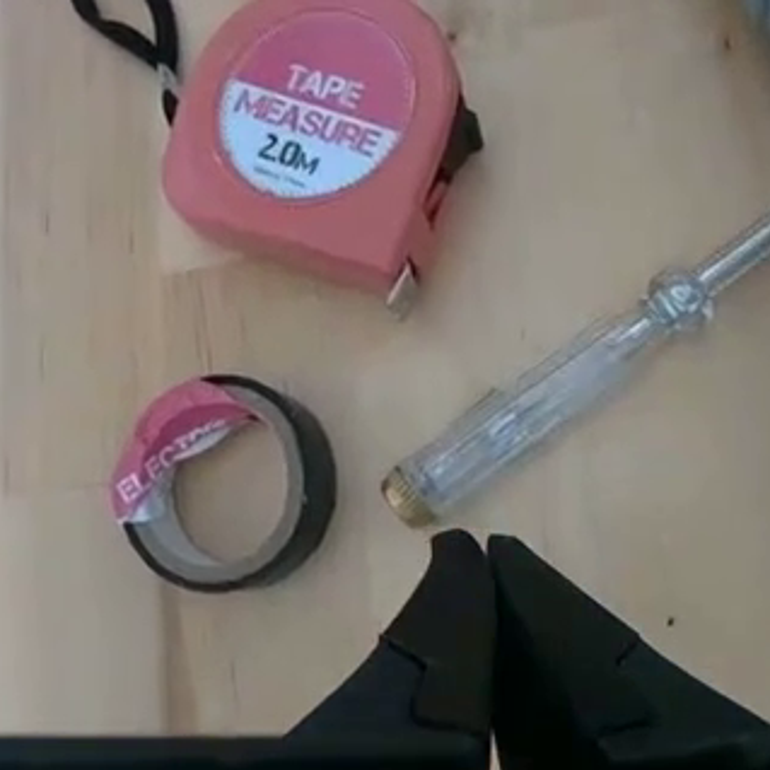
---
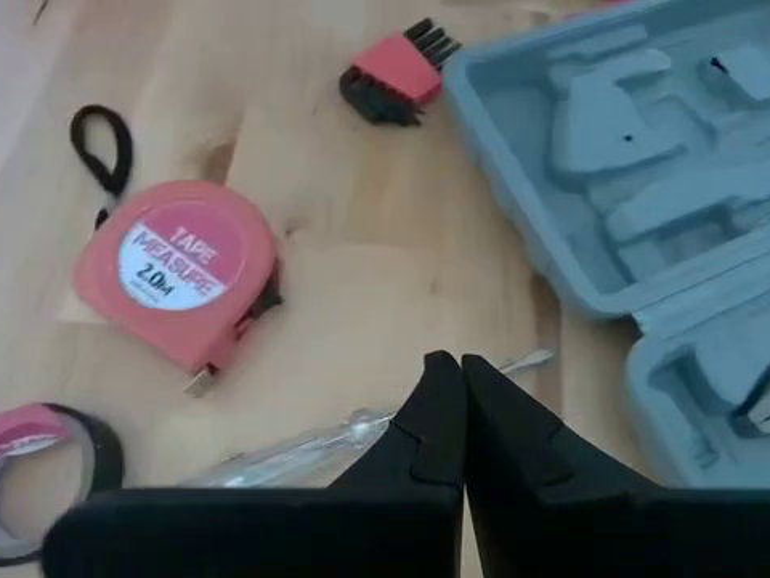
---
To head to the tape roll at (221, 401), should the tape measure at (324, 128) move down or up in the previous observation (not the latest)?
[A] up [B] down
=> [B] down
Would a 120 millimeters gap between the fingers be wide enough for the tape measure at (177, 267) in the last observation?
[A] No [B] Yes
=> [B] Yes
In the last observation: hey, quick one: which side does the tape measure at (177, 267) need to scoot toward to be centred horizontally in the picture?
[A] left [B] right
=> [B] right
